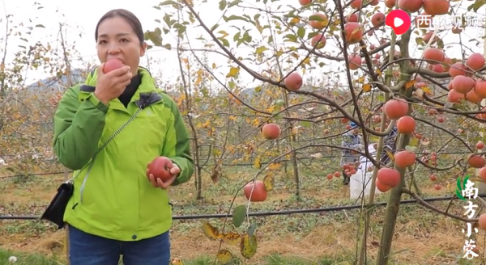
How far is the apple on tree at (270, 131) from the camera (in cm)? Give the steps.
Opposite edges: (261, 131), (280, 131)
Actual size ≈ 5.9 cm
Size in the image = 280 − 261 = 19 px
Focal length ≈ 440 px
Distance from the camera = focal length × actual size / size in the image = 440 × 5.9 / 19 = 136.6 cm
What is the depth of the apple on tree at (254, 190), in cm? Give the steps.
Opposite edges: (243, 190), (267, 190)
Actual size ≈ 6.5 cm
Size in the image = 267 − 243 = 24 px
Distance from the camera = focal length × actual size / size in the image = 440 × 6.5 / 24 = 119.2 cm
